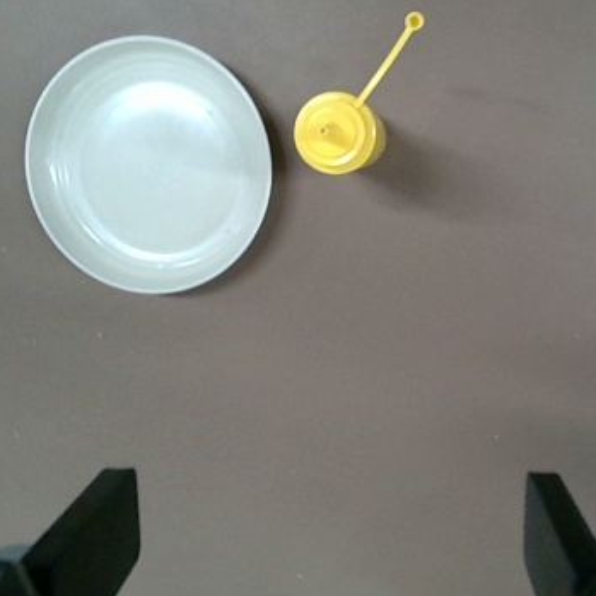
Let me know whether the cream-white plate located at (147,151) exceeds 13 in in width. Nope.
